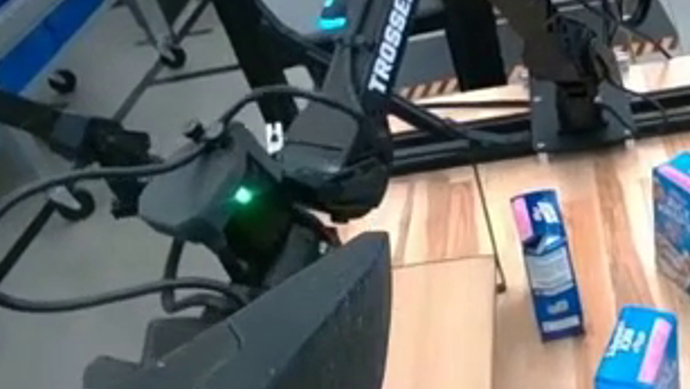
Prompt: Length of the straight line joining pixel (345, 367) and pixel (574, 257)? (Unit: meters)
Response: 0.704 meters

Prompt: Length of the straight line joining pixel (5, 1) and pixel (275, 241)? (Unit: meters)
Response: 3.174 meters

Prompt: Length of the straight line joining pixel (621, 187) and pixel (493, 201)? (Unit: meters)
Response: 0.153 meters

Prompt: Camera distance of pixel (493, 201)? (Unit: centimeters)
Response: 86.3 centimeters

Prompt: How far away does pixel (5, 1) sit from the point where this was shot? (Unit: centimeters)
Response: 324.2 centimeters

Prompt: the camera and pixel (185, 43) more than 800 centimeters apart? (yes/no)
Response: no

